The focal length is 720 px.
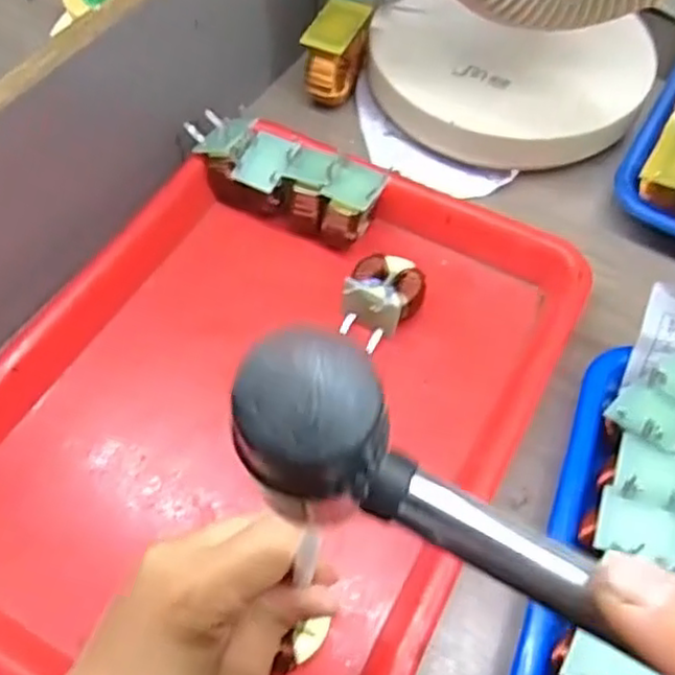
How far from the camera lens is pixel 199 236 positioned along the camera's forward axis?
44.0 cm

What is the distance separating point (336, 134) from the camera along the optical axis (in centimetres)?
51.9

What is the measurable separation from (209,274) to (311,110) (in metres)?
0.173

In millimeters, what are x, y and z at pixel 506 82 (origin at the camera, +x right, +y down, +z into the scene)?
(110, -167, 469)

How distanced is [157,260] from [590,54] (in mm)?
315

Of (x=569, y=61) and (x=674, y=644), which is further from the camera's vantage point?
(x=569, y=61)

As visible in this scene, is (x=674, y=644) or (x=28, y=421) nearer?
(x=674, y=644)

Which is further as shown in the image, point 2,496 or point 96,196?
point 96,196

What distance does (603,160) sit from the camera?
0.475m

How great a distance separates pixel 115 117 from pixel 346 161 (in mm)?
133

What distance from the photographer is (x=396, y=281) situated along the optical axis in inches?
16.00

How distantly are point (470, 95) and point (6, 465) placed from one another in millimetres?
351

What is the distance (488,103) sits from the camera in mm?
463

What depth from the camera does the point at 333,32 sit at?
472mm

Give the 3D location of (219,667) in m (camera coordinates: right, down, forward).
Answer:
(-0.040, 0.111, 0.243)

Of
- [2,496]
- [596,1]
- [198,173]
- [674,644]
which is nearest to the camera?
[674,644]

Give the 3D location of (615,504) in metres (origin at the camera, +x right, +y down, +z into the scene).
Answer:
(0.123, 0.074, 0.319)

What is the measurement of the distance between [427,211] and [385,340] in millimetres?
89

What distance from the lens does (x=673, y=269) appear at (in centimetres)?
44.0

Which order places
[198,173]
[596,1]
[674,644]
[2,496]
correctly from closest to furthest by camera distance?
[674,644] < [2,496] < [596,1] < [198,173]

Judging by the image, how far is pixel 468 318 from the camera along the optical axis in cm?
42.3

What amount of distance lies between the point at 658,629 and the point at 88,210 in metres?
0.376

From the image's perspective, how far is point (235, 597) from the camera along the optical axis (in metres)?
0.237
